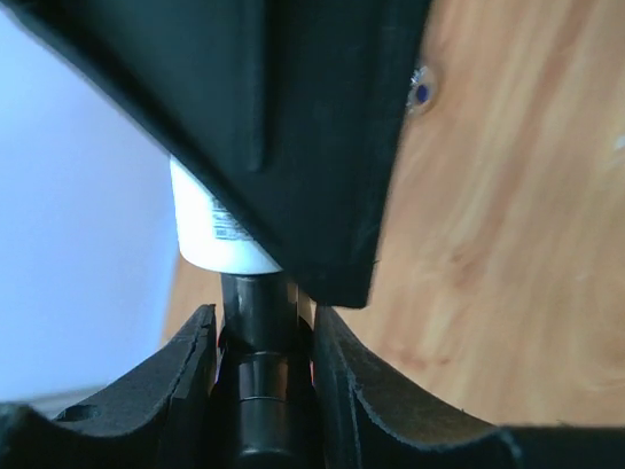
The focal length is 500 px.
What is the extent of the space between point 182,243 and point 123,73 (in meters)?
0.046

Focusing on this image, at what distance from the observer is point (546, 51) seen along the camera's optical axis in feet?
1.071

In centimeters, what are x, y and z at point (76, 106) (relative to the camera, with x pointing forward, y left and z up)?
(59.0, 29.1, 15.8)

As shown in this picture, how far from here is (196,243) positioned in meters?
0.109

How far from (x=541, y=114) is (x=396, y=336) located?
19.6 centimetres

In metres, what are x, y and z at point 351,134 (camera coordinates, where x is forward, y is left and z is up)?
(0.083, -0.006, 0.016)

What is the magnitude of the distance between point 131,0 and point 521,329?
0.323 metres

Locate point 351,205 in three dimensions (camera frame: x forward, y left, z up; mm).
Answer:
(90, -7, 5)

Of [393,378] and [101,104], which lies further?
[101,104]

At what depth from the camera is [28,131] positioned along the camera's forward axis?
1.862ft

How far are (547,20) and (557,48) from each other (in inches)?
0.81

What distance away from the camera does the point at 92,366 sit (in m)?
0.749

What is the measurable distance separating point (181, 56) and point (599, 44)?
0.305 m

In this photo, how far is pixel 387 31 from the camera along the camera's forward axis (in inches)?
2.92

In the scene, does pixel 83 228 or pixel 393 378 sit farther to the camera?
pixel 83 228

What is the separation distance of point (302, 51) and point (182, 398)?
0.057m

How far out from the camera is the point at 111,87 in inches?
2.97

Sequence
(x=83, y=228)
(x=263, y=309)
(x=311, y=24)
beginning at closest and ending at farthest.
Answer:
(x=311, y=24) → (x=263, y=309) → (x=83, y=228)

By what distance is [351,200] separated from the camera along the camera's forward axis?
3.52 inches

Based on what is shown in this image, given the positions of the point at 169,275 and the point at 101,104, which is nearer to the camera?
the point at 101,104

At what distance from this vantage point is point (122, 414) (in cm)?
6.6

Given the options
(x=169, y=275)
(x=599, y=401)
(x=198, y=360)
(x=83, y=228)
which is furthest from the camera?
(x=169, y=275)

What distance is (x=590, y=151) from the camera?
0.307 m
